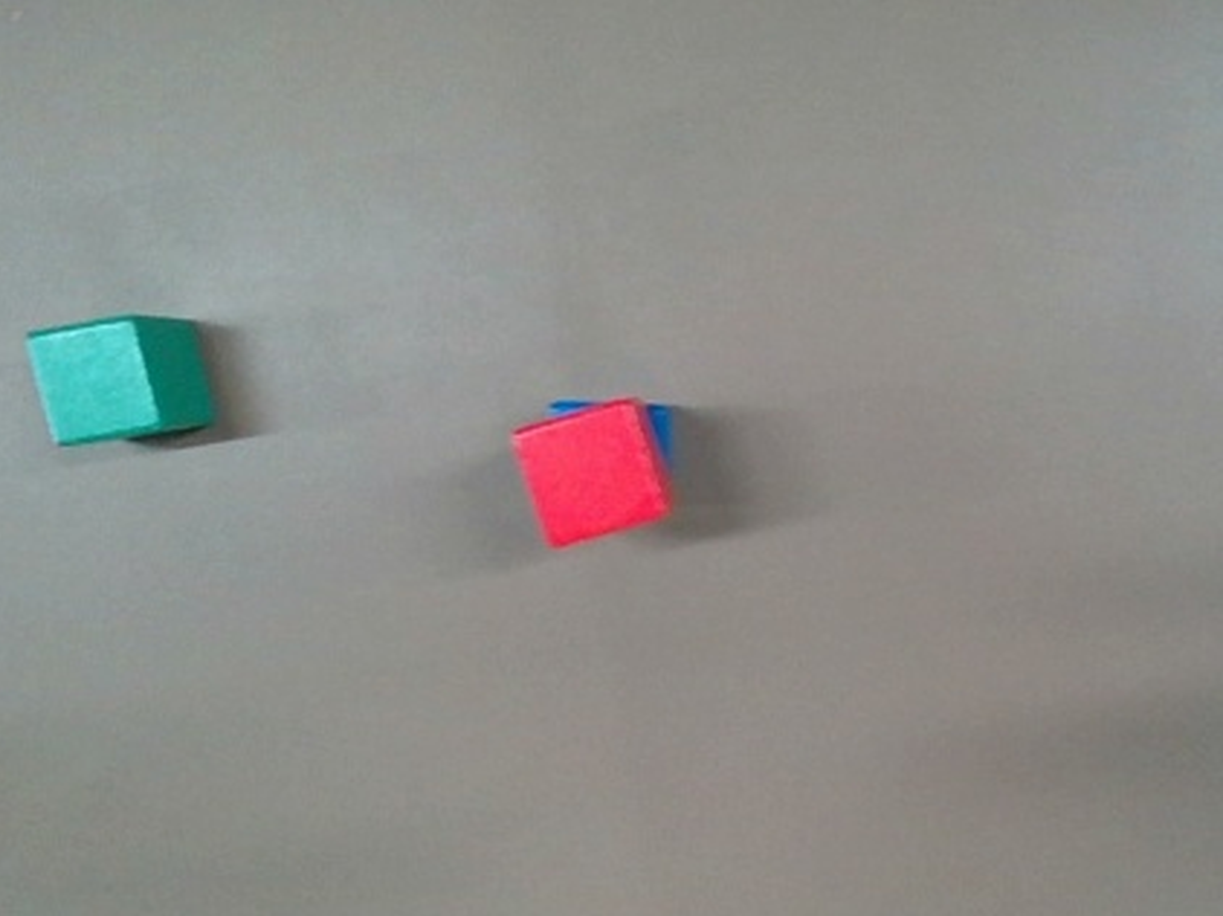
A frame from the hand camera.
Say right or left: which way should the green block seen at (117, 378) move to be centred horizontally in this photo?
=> Right
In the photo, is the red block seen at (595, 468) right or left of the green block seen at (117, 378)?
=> Right
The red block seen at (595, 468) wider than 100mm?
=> Nope
